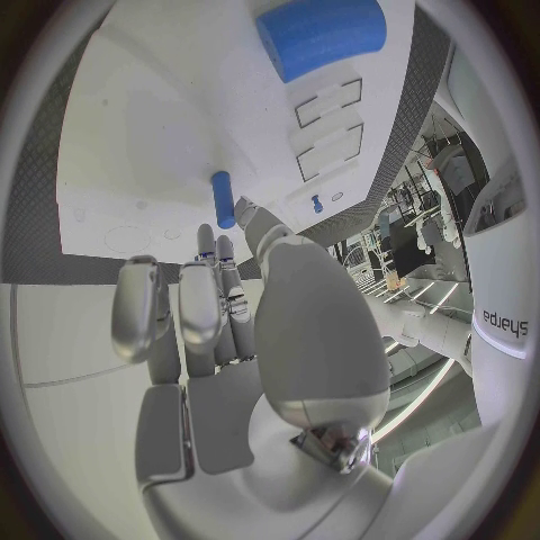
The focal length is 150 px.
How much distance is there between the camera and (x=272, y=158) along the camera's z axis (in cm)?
13.3

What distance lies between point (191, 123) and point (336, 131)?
11.6 centimetres

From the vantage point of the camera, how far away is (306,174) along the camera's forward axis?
14.1 cm

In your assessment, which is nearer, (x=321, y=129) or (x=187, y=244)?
(x=321, y=129)

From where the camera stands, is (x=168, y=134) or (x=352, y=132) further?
(x=352, y=132)

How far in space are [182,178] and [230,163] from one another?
45 millimetres

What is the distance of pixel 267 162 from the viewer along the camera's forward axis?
0.136m

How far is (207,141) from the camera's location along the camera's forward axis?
96mm

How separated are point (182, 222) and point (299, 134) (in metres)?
0.156

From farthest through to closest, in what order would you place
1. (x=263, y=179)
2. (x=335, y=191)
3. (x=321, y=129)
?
(x=335, y=191)
(x=263, y=179)
(x=321, y=129)

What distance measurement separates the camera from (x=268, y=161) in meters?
0.135

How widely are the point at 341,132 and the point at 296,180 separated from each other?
0.077 meters

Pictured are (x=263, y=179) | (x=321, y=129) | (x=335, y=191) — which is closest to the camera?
(x=321, y=129)

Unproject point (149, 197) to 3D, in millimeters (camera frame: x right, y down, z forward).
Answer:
(-112, -56, 114)

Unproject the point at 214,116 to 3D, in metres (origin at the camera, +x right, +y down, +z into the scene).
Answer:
(-0.035, -0.085, 0.081)

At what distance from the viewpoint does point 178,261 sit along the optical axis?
272 mm

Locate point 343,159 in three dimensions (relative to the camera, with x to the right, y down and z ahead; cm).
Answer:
(8.4, -9.4, 13.2)

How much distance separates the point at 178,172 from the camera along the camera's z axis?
0.357ft

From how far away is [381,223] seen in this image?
61.89 inches

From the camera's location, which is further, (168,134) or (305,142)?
(305,142)

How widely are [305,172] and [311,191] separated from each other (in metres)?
0.070

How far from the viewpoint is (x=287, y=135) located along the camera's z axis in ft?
0.369

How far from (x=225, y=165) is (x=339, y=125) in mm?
105
